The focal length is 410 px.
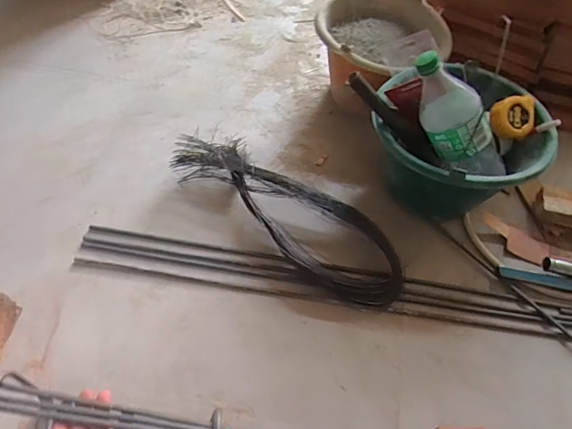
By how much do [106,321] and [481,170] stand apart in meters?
0.64

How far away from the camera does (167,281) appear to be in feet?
2.20

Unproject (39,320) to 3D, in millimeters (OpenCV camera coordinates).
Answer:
(-378, 163, 625)

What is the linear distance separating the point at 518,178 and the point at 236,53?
68.3cm

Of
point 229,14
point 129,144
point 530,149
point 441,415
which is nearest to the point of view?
point 441,415

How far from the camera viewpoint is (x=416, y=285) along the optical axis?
68.8 cm

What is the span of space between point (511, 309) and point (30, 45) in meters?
1.15

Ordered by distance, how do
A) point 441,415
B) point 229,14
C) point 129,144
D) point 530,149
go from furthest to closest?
point 229,14 → point 129,144 → point 530,149 → point 441,415

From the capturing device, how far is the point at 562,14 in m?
0.83

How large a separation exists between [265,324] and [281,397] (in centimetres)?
10.8

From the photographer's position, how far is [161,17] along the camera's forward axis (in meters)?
1.01

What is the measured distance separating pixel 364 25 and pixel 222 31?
1.247 feet

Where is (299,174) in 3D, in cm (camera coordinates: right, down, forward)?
(2.6, -7.9, 79.6)

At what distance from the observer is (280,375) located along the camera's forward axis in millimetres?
600

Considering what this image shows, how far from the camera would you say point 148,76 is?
90.3cm

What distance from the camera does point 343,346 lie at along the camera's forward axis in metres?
0.62

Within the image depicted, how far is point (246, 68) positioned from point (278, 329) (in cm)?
59.8

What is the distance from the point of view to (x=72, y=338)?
2.022 ft

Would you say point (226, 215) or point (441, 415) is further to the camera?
point (226, 215)

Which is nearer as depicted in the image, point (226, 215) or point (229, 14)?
point (226, 215)

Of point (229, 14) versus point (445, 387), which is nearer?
point (445, 387)

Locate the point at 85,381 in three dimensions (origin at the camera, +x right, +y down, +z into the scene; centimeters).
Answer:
(-28.7, 24.0, 58.4)

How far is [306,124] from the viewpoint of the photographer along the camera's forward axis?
847mm
